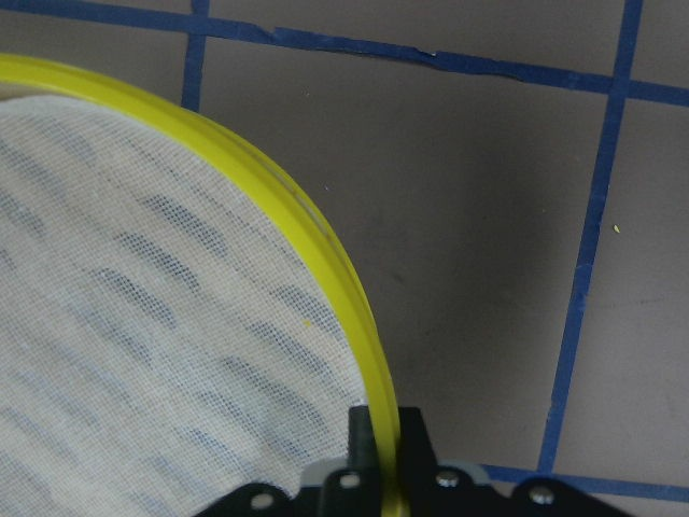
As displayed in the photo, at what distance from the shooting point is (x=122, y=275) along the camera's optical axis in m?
0.165

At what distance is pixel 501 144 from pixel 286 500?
0.233 m

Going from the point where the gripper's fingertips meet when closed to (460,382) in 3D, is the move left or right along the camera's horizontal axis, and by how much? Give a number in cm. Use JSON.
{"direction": "right", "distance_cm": 5.7}

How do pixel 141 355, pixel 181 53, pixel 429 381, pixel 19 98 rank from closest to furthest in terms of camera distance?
pixel 19 98 < pixel 141 355 < pixel 181 53 < pixel 429 381

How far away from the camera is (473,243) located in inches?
11.45

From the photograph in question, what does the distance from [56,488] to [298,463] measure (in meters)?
0.087

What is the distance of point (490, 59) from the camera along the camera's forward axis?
0.276 meters

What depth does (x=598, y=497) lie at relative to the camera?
31.4cm

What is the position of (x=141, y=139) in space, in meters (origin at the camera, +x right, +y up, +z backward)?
(-0.063, 0.036, -0.153)

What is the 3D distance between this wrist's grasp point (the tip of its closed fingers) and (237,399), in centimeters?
5.0

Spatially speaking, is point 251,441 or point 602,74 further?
point 602,74

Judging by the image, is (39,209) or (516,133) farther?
(516,133)

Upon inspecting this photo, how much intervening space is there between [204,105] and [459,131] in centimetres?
14.3

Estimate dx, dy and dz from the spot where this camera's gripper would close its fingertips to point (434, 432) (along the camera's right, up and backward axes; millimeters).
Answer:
(42, -49, -147)

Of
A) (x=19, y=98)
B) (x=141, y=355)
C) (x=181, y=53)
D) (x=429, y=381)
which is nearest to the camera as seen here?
(x=19, y=98)

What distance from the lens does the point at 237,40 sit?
0.273 metres

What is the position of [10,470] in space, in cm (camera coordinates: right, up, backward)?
(-11.8, -7.4, -17.4)

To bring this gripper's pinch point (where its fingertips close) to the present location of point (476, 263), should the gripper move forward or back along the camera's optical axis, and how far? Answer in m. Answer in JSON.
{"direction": "forward", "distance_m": 0.132}

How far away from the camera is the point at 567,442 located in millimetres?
309

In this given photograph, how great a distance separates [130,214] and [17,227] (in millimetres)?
38

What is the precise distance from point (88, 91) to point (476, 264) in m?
0.226

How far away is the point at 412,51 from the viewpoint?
27.5 cm

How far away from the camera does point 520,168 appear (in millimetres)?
285

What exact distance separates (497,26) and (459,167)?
3.09 inches

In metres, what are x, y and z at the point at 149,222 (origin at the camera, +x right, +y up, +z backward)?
(-0.064, 0.012, -0.163)

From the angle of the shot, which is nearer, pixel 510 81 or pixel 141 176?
pixel 141 176

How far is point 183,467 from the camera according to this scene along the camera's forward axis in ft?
0.562
